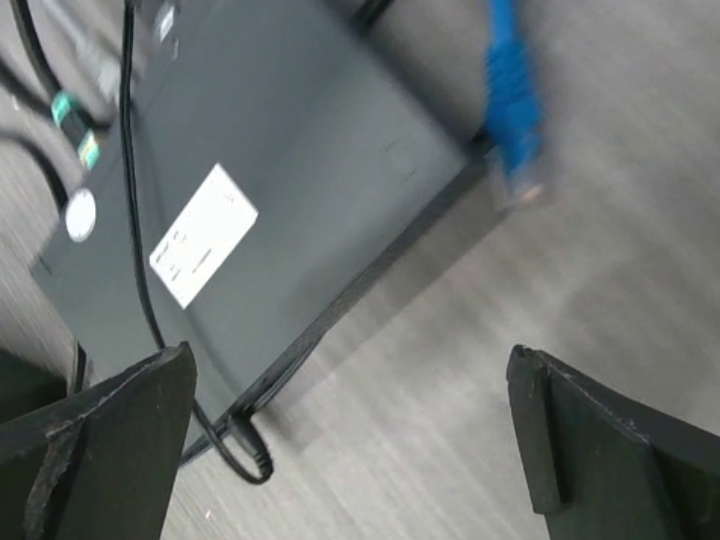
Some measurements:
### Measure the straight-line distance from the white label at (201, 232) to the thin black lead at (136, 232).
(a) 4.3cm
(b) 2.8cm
(b)

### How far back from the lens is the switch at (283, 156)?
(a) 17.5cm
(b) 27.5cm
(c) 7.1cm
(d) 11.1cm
(a)

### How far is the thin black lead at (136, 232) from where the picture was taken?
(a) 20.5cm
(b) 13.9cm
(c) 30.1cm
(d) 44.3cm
(a)

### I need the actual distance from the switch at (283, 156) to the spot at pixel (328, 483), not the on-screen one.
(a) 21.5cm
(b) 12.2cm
(b)

